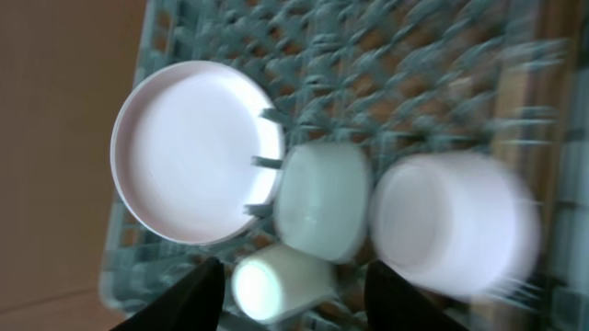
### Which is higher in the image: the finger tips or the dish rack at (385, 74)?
In the image, the dish rack at (385, 74) appears higher than the finger tips.

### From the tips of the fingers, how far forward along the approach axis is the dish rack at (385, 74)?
28.1 cm from the fingertips.

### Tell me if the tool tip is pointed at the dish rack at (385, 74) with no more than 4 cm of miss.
No

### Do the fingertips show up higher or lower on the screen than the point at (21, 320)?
In the image, the fingertips appear higher than the point at (21, 320).

